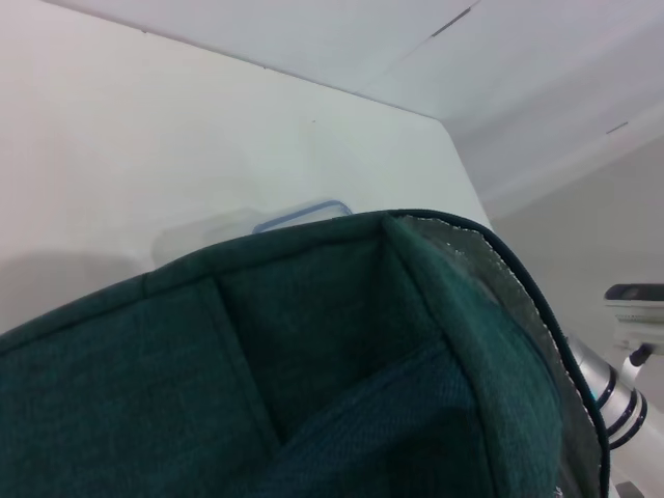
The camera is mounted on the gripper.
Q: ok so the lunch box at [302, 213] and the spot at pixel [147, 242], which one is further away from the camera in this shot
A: I'd go with the lunch box at [302, 213].
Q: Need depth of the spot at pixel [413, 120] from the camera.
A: It's roughly 77.8 cm from the lens.
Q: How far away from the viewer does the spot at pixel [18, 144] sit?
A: The depth is 33.2 cm.
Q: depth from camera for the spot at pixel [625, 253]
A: Somewhere near 141.6 cm.
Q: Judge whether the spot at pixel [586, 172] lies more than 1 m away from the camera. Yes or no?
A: Yes
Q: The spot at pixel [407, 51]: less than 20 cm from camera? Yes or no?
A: No
